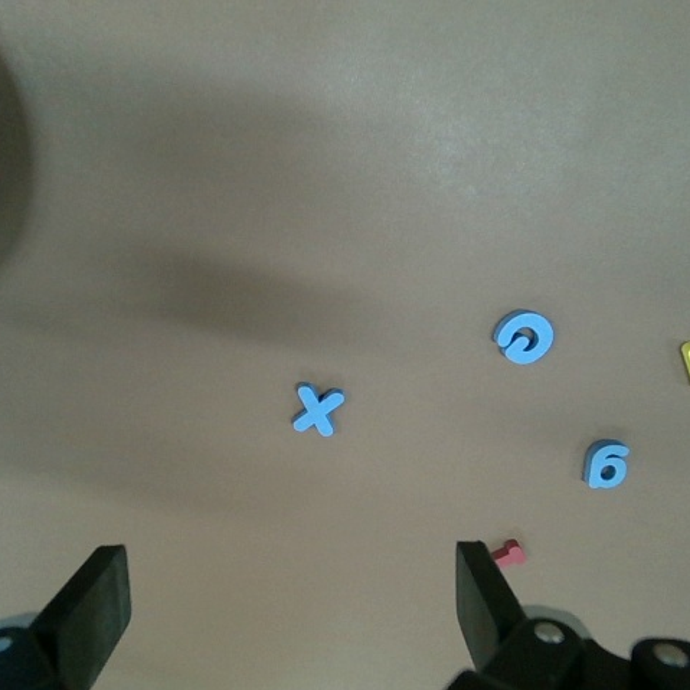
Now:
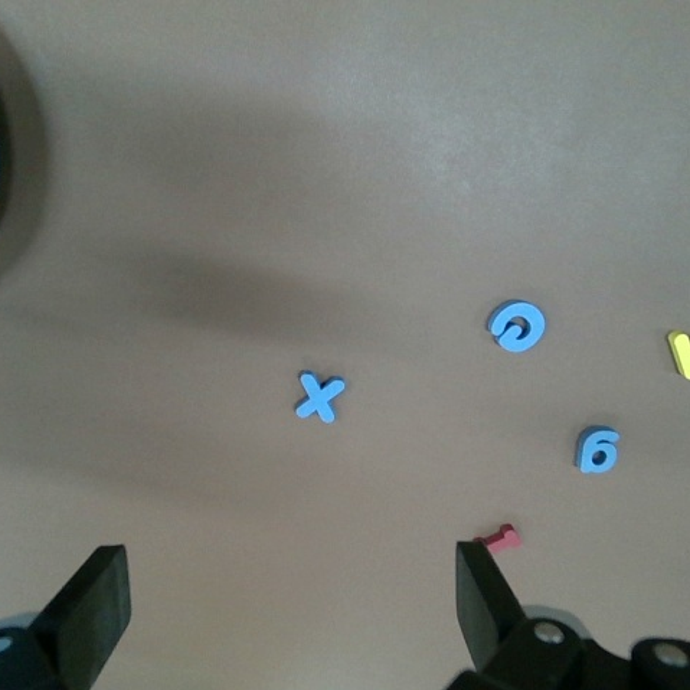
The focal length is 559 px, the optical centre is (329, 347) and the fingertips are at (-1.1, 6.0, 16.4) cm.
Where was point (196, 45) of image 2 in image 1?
[187, 41]
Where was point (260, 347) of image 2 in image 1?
[255, 358]
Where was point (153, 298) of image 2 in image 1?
[145, 306]
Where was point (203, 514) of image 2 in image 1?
[201, 524]
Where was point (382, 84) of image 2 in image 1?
[384, 83]
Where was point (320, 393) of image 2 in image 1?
[318, 406]
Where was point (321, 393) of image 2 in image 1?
[320, 406]
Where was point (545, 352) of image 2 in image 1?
[553, 364]
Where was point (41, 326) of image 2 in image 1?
[28, 334]
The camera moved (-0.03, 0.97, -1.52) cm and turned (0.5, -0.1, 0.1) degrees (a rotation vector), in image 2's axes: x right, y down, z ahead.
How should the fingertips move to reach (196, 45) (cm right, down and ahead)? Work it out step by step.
Same point in image 1: (187, 41)
Lens distortion: small
With the camera's turn undone = (187, 41) rotated by (-0.5, 0.1, -0.1) degrees = (188, 48)
Disparity in x = 188 − 196 = -8 px, too small to triangulate
Estimated depth ≈ 29.8 cm
Right of the camera ≈ -7.2 cm
Down from the camera ≈ -16.3 cm
From the fingertips = (right, down, depth) − fingertips = (-7.2, -16.3, 29.8) − (-1.1, 6.0, 16.4) = (-6.1, -22.3, 13.4) cm
Between the fingers? no
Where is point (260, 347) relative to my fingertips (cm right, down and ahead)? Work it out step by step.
Same point in image 1: (255, 358)
Lens distortion: small
With the camera's turn undone = (255, 358) rotated by (-0.5, 0.1, -0.1) degrees = (256, 363)
Disparity in y = 363 − 347 = 16 px
Pixels from centre = 363 − 347 = 16 px
Depth = (focal length × move down − pixels from centre × move ahead) / disparity = (559 × 0.97 − 16 × (-1.52)) / 16 = (542.23 − (-24.32)) / 16 = 566.55 / 16 = 35.4 cm
Right of the camera = (x − centre x) × depth / focal length = (260 − 329) × 35.4 / 559 = -4.4 cm
Down from the camera = (y − centre y) × depth / focal length = (347 − 347) × 35.4 / 559 = 0.0 cm
From the fingertips = (right, down, depth) − fingertips = (-4.4, 0.0, 35.4) − (-1.1, 6.0, 16.4) = (-3.3, -6.0, 19.0) cm
Between the fingers? no
